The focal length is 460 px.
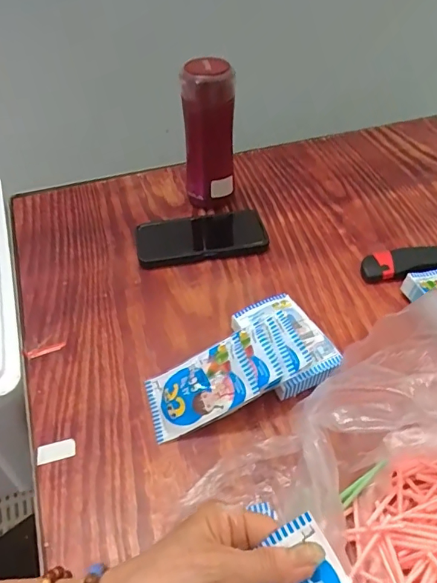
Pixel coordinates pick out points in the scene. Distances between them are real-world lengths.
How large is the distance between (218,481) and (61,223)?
1.393 feet

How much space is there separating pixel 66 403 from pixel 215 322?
178 millimetres

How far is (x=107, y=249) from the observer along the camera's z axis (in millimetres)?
605

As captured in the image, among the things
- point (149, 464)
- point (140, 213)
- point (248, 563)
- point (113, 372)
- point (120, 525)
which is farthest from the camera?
point (140, 213)

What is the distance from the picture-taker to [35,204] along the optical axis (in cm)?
67.6

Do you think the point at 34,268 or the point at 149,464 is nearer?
the point at 149,464

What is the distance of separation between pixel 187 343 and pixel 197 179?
255mm

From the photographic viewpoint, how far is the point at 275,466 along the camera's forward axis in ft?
1.288

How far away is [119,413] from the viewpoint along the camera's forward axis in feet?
1.429

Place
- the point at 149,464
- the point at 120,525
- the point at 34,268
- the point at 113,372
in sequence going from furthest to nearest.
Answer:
1. the point at 34,268
2. the point at 113,372
3. the point at 149,464
4. the point at 120,525

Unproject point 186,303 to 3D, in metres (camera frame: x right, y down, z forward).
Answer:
(-0.036, 0.014, 0.530)

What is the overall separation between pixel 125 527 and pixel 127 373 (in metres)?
0.146

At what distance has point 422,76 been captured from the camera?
1.077m

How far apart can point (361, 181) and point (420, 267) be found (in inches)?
8.43

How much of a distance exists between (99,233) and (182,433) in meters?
0.322

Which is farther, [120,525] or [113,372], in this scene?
[113,372]

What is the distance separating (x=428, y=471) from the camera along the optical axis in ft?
1.226

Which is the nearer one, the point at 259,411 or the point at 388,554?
the point at 388,554

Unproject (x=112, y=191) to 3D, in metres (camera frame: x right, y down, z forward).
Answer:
(-0.158, -0.149, 0.693)

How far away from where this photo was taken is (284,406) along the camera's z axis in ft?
1.418

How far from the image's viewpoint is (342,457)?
38.3 centimetres

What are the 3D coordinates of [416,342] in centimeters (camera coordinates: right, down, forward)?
(16.1, 4.1, 37.6)

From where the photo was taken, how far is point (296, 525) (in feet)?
0.924
